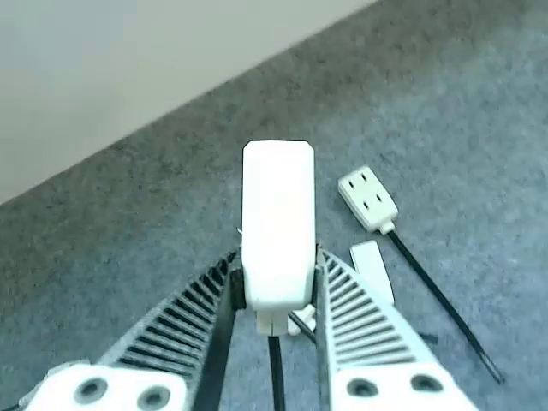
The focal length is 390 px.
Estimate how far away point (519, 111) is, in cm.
32.7
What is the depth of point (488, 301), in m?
0.286
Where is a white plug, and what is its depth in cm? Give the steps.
Position in the image: (279, 224)
Edges: (241, 238), (315, 238)
Size in pixels = 315 - 241 = 74 px
Actual size ≈ 2.2 cm
Depth = focal length * actual size / size in pixels = 390 * 2.2 / 74 = 11.6 cm
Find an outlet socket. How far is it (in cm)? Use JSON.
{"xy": [366, 199], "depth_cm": 31.1}
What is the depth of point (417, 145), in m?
0.337
